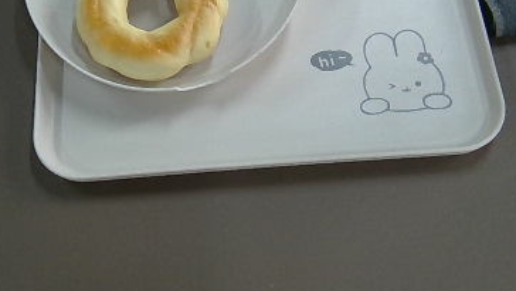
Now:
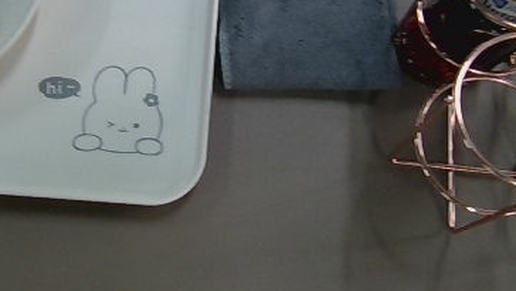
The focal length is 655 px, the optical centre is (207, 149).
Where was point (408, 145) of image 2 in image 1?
out of view
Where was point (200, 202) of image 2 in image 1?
[504, 146]
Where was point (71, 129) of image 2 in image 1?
[355, 96]
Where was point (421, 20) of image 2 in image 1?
out of view
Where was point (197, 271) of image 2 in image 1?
out of view
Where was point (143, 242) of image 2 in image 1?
[459, 191]
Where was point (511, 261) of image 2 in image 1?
out of view
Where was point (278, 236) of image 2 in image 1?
out of view
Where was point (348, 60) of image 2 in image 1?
out of view
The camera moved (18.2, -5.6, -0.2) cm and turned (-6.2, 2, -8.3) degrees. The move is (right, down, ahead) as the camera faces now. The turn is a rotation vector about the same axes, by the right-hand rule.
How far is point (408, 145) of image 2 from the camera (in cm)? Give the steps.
Same point in image 1: out of view, so can't triangulate
Depth ~ 44.3 cm
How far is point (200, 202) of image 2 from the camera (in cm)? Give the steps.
Same point in image 1: (504, 146)
Lens distortion: small
Corrected for the turn = (504, 146) rotated by (6.2, -2, 8.3) degrees = (480, 117)
Parallax in x = 480 - 200 = 280 px
Pixels from centre = 480 - 207 = 273 px
Depth = (focal length * move right - pixels from centre * move ahead) / parallax = (655 * 18.2 - 273 * (-0.2)) / 280 = (11921 - (-54.6)) / 280 = 11975.6 / 280 = 42.8 cm
